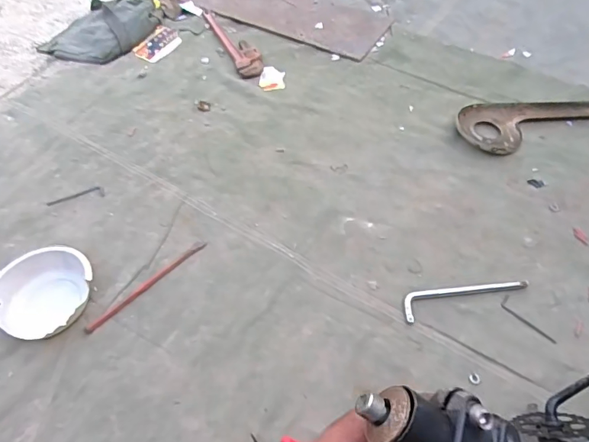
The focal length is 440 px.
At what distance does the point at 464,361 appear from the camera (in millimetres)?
772

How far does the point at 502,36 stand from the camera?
1.322 metres

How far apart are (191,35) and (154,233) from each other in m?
0.693

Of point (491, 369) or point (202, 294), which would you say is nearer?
point (491, 369)

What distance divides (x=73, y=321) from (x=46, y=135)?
20.81 inches

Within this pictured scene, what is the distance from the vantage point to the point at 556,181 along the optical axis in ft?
3.302

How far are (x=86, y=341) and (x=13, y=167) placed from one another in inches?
19.37

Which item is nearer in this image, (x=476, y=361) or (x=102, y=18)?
(x=476, y=361)

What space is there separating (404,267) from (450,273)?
0.299 feet

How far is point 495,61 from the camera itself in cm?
125.6

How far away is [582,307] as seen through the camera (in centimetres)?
81.8

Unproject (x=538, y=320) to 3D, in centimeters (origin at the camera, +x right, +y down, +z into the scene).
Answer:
(45.5, 18.6, 81.6)

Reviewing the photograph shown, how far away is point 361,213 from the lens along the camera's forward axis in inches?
37.78

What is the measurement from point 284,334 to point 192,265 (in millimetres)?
240

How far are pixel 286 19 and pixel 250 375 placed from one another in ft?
3.576

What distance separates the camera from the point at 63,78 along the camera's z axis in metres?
1.205

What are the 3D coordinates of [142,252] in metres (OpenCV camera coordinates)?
(-0.316, 0.065, 0.904)

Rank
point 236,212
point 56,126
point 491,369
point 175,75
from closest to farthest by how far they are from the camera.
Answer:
point 491,369 → point 236,212 → point 56,126 → point 175,75

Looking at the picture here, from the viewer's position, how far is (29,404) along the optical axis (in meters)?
0.745

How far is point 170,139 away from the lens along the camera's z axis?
1084 millimetres

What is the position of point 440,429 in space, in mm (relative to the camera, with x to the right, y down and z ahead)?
(63, 90, 188)

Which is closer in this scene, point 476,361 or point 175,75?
point 476,361

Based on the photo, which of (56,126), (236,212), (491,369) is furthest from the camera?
(56,126)
